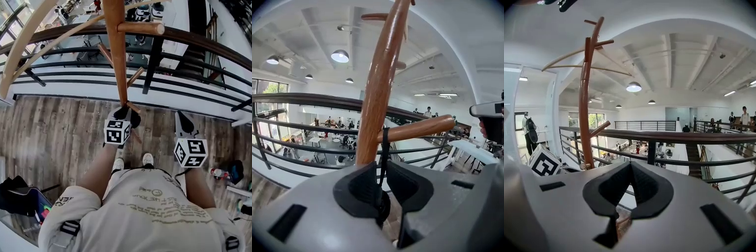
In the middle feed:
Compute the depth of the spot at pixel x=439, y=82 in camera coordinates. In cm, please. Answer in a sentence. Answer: Looking through the camera, the spot at pixel x=439, y=82 is about 331.7 cm away.
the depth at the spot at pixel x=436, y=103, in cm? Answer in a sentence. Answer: Along the camera's viewing axis, the spot at pixel x=436, y=103 is 468.5 cm out.
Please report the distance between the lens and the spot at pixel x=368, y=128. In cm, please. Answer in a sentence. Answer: Relative to the camera, the spot at pixel x=368, y=128 sits at a depth of 9.9 cm.
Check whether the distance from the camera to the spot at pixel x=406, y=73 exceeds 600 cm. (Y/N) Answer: N
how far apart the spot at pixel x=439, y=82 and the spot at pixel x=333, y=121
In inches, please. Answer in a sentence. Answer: A string stretched from the spot at pixel x=439, y=82 to the spot at pixel x=333, y=121 would measure 347.9 in.
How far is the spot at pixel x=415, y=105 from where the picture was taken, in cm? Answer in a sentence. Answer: From the viewpoint of this photo, the spot at pixel x=415, y=105 is 618.0 cm away.
